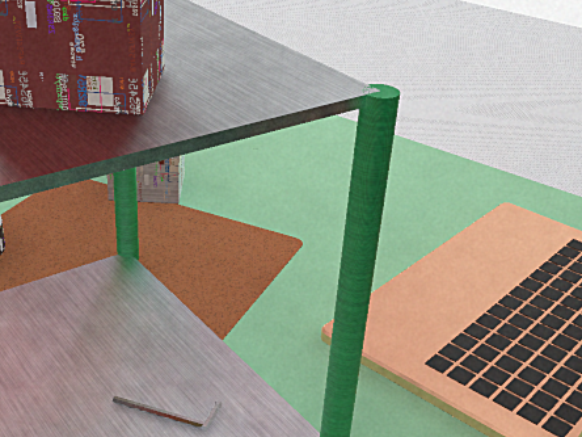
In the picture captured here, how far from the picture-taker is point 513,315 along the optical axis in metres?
0.692

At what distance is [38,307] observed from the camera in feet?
2.172

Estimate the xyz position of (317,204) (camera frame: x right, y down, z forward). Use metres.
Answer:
(0.028, -0.015, 0.861)

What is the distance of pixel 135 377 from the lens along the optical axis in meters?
0.598

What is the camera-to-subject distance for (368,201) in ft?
1.473

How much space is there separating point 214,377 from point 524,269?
0.315 m

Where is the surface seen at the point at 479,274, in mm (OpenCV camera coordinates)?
(167, 50, 743)

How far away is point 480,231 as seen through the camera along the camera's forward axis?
2.657ft

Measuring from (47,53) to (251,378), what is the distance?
31.6cm

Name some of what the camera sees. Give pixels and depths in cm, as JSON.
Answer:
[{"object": "hex key", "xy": [171, 415], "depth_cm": 56.1}, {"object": "laptop", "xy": [522, 332], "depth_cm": 67.1}]

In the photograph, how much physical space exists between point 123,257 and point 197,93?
355 mm

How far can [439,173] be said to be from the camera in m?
0.941

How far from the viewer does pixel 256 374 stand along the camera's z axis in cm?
61.1

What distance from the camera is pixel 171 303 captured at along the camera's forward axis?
68.0 centimetres

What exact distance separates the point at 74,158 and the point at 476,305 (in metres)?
0.448
